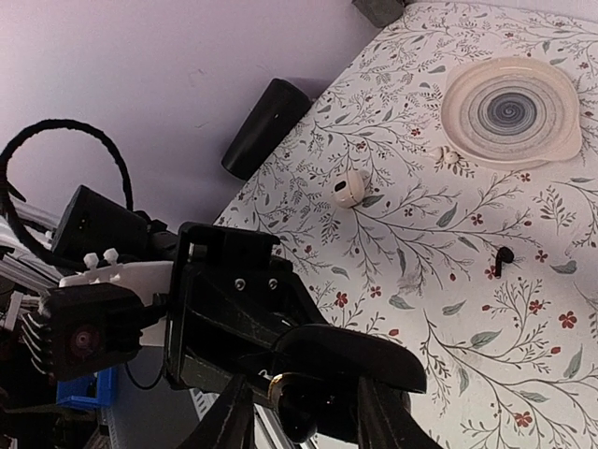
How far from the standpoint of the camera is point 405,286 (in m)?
0.33

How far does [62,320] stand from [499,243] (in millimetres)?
349

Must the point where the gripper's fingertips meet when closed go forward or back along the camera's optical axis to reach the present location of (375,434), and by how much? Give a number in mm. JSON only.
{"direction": "back", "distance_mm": 25}

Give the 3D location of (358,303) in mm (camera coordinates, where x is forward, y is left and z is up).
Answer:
(358, -67, -94)

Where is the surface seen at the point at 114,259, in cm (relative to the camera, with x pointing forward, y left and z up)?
(13.9, 9.2, -1.8)

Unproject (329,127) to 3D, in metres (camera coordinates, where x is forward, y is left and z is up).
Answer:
(0.546, -0.051, 0.167)

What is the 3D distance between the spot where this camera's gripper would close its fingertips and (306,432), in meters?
0.02

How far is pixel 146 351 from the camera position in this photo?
23.58 inches

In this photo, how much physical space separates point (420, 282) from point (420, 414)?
13.9 cm

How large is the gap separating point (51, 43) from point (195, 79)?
0.30 m

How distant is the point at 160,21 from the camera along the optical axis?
46.6cm

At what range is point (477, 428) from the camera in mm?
213

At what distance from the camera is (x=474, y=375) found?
0.24 metres

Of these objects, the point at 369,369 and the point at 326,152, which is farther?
the point at 326,152

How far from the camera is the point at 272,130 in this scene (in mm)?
603

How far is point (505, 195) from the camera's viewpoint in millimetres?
297

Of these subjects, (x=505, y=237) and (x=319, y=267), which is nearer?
(x=505, y=237)

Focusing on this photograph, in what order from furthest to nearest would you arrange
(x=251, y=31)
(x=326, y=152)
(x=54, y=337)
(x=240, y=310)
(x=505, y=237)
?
(x=251, y=31)
(x=326, y=152)
(x=505, y=237)
(x=240, y=310)
(x=54, y=337)

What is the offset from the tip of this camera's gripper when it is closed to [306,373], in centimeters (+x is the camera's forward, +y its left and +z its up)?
(0.8, -0.1, 0.0)

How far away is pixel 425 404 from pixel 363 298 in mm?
141

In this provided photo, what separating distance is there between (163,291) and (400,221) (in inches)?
11.44

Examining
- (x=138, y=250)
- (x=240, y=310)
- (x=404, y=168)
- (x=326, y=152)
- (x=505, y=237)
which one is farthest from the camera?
(x=326, y=152)

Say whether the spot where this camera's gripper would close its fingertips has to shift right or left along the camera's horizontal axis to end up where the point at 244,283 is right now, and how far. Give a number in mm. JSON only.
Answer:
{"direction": "left", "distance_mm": 29}

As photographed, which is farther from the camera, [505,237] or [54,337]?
[505,237]

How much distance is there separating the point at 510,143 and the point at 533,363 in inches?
9.39

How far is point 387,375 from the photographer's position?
0.09m

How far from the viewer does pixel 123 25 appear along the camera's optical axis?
17.21 inches
